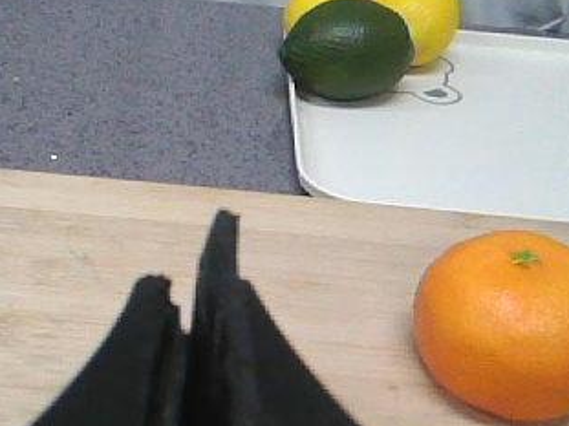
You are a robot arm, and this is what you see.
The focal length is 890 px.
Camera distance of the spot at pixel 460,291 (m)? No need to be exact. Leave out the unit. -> 0.35
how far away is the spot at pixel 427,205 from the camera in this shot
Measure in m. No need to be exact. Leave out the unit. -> 0.51
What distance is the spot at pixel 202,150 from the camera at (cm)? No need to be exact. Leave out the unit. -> 53
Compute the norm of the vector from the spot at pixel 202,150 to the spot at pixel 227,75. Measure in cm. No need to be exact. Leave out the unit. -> 11
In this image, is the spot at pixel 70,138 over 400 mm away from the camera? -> yes
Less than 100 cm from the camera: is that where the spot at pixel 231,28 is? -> yes
